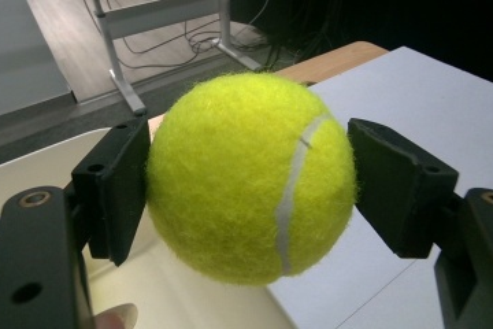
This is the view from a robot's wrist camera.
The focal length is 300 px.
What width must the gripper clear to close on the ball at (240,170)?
2.6 in, roughly.
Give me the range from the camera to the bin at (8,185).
Looks like 8.2 in.
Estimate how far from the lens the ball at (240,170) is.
It's 3.2 in away.
